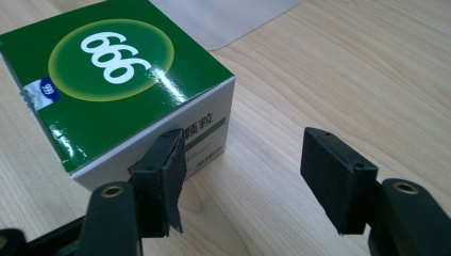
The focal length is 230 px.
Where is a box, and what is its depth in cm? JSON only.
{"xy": [119, 80], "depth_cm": 9.1}
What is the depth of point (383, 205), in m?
0.06
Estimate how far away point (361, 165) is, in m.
0.07
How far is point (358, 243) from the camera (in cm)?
14.6
